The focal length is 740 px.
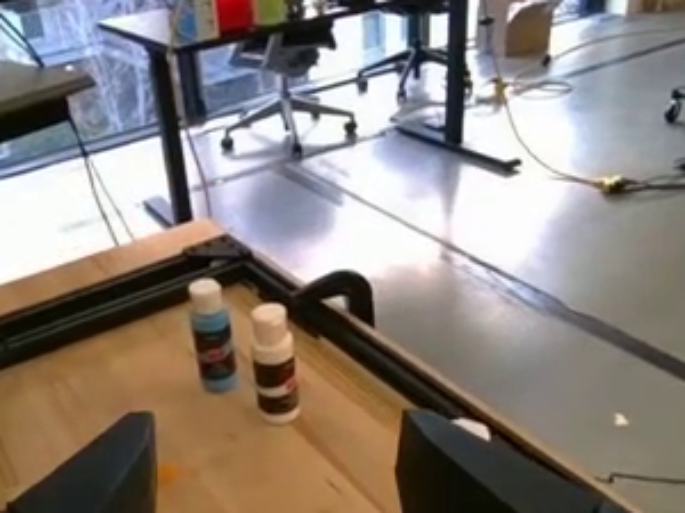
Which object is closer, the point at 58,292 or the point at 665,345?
the point at 58,292

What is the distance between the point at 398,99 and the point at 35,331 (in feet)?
11.93

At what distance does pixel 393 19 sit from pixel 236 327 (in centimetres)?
387.9

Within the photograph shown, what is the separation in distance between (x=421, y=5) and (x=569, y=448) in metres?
1.89

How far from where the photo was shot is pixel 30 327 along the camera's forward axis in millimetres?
733

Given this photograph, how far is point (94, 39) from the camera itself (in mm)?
3578

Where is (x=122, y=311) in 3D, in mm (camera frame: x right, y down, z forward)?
(-232, 57, 751)

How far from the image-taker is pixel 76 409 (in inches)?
24.49

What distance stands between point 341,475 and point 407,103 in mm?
3732

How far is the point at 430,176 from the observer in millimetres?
3332

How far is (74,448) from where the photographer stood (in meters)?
0.58

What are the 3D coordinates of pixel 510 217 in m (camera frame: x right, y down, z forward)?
(0.610, -0.139, 2.927)

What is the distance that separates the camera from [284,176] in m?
3.43

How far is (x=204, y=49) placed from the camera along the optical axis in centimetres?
239.4

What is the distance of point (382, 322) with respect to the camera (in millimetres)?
2315

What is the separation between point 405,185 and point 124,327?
2.58 meters

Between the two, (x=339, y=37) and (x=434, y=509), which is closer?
(x=434, y=509)

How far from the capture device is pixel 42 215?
10.254 feet

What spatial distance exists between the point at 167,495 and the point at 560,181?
289.5 centimetres

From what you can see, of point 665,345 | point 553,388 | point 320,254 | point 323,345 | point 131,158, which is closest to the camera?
point 323,345

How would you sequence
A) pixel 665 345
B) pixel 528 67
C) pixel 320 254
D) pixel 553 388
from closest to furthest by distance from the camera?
1. pixel 553 388
2. pixel 665 345
3. pixel 320 254
4. pixel 528 67

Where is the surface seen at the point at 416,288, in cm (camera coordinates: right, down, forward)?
(23.1, 10.8, 249.1)

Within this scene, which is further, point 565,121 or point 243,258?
point 565,121
